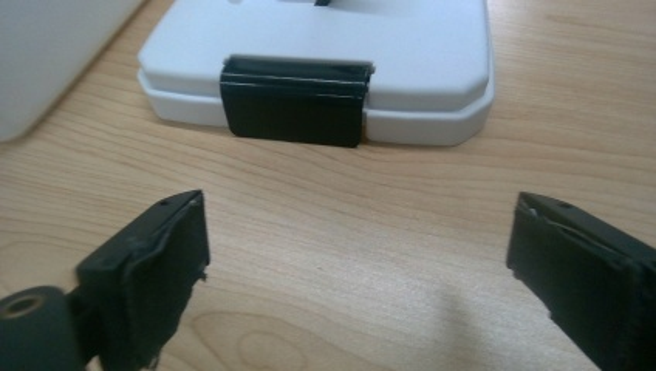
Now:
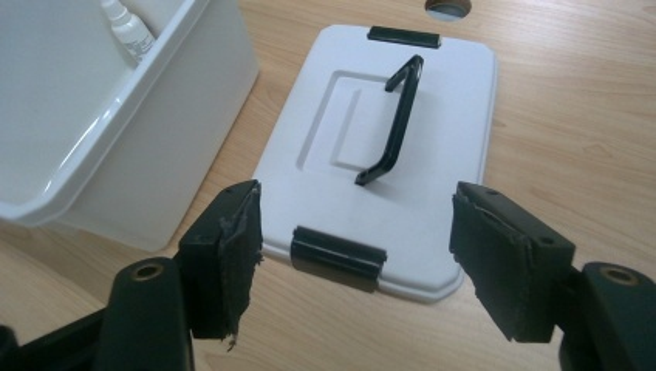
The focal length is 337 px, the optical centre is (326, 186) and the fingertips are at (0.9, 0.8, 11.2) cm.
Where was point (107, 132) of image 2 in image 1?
out of view
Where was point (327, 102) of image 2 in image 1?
out of view
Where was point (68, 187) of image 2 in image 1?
out of view
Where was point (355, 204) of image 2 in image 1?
[315, 25]
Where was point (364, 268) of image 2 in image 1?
[341, 90]
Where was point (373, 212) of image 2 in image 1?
[345, 28]
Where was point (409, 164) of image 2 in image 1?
out of view
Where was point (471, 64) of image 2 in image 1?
out of view
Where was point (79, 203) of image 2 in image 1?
out of view
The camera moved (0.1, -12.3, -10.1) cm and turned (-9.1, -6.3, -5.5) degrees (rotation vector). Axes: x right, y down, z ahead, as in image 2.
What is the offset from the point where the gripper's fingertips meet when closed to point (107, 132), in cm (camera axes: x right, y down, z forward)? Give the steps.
Same point in image 1: out of view, so can't triangulate
Estimated depth ≈ 19.7 cm
Right of the camera = (x - centre x) · depth / focal length = (107 - 326) · 19.7 / 337 = -12.8 cm
Down from the camera = (y - centre y) · depth / focal length = (132 - 186) · 19.7 / 337 = -3.2 cm
From the fingertips = (right, down, depth) - fingertips = (-12.8, -3.2, 19.7) - (0.9, 0.8, 11.2) = (-13.7, -4.0, 8.5) cm
Would closing now pinch that exact spot? no
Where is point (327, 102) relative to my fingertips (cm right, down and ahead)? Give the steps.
Same point in image 1: out of view, so can't triangulate
Estimated depth ≈ 30.6 cm
Right of the camera = (x - centre x) · depth / focal length = (327 - 326) · 30.6 / 337 = 0.1 cm
Down from the camera = (y - centre y) · depth / focal length = (102 - 186) · 30.6 / 337 = -7.6 cm
From the fingertips = (right, down, depth) - fingertips = (0.1, -7.6, 30.6) - (0.9, 0.8, 11.2) = (-0.8, -8.4, 19.4) cm
Would closing now pinch that exact spot? no
